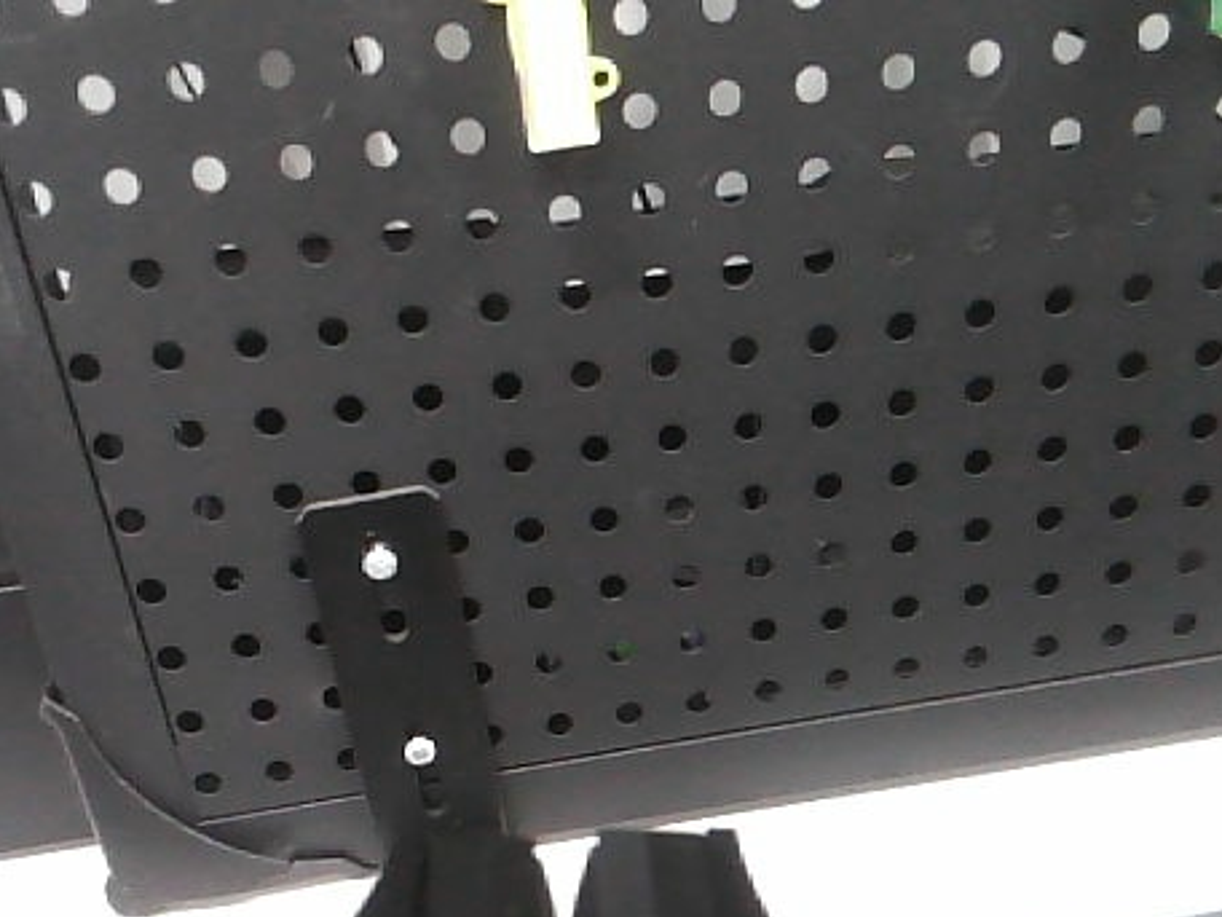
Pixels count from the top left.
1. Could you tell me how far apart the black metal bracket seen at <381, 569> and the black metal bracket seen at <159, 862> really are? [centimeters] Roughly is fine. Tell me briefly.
About 9 centimeters apart.
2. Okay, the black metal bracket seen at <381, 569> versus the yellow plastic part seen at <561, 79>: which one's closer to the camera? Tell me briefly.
The yellow plastic part.
